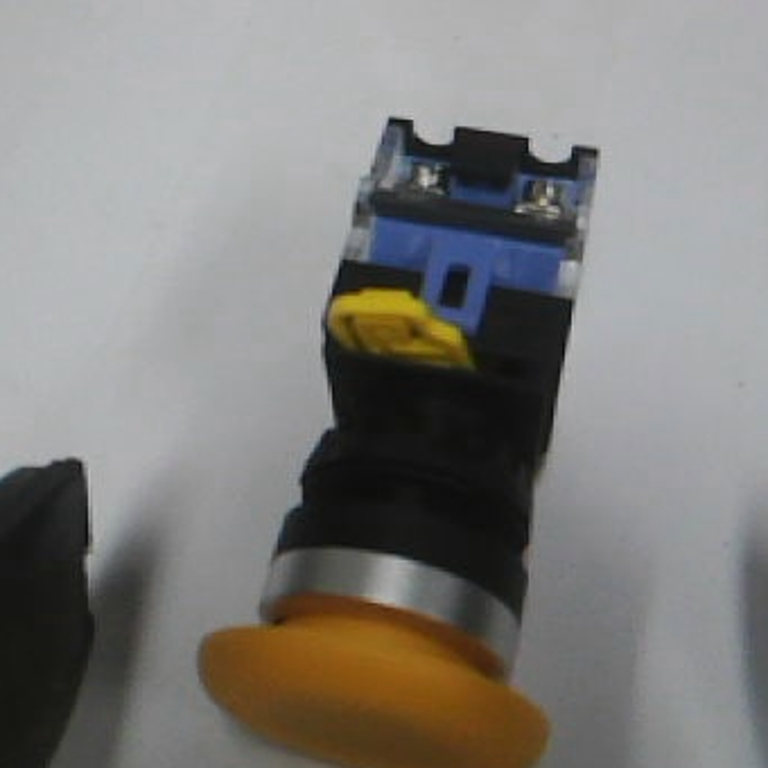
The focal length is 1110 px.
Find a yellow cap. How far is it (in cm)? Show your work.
Pixel: (358, 685)
Opposite edges: (204, 643), (547, 734)
Apparent size = √((547 - 204)² + (734 - 643)²) = 355 px
Physical size ≈ 3.7 cm
Distance = focal length × physical size / apparent size = 1110 × 3.7 / 355 = 11.6 cm
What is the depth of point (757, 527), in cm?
15.3
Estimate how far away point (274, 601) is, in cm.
11.9
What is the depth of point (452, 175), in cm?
14.5
